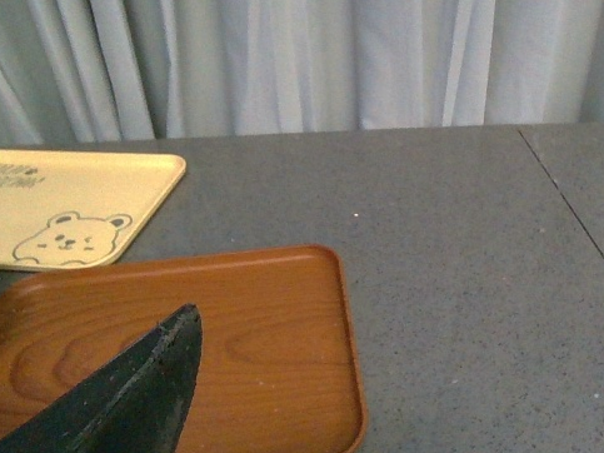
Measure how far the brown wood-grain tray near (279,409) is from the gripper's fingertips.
283 mm
